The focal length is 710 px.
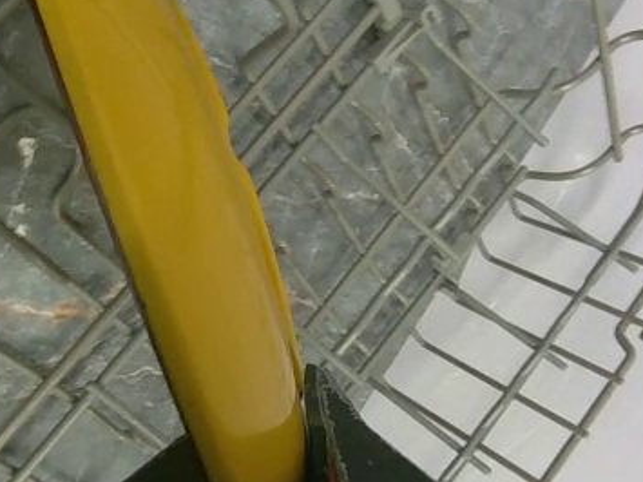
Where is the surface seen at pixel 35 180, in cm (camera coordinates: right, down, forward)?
(-8.0, -1.7, 19.5)

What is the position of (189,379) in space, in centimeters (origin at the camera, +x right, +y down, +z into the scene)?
(-1.5, 1.6, 7.9)

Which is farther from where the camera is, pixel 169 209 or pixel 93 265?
pixel 93 265

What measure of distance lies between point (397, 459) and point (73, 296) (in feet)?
0.498

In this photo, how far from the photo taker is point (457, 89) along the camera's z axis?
0.312m

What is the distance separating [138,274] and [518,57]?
302 millimetres

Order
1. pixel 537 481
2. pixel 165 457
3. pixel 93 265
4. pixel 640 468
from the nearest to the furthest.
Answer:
pixel 165 457 → pixel 93 265 → pixel 537 481 → pixel 640 468

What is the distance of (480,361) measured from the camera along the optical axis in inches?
13.86

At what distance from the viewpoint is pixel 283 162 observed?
0.254 m

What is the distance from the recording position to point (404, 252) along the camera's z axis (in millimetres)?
326

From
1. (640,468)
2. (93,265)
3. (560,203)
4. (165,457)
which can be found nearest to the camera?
(165,457)

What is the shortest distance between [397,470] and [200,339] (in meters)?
0.031

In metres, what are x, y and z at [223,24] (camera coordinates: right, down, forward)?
(-0.030, -0.066, 0.220)

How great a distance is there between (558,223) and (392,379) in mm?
119

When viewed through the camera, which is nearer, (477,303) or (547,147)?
(477,303)

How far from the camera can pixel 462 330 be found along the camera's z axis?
362mm

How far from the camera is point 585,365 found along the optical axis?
1.060 feet

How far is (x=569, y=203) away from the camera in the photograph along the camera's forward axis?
37.7cm

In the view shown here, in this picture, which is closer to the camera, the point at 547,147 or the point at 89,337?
the point at 89,337

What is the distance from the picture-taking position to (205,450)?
83 mm

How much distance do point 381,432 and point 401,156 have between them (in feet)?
0.693

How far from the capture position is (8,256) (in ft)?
0.647

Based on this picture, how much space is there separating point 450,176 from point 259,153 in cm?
11.3
